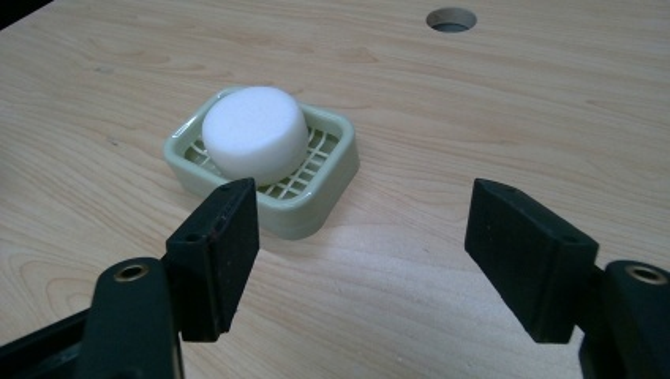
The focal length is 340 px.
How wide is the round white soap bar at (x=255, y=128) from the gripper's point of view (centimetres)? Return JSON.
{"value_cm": 6.3}
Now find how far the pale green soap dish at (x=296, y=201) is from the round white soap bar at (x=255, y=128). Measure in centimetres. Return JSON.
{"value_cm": 5.1}
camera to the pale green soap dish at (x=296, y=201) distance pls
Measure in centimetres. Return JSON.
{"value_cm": 19.5}
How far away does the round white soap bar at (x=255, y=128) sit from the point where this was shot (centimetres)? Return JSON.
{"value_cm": 20.6}
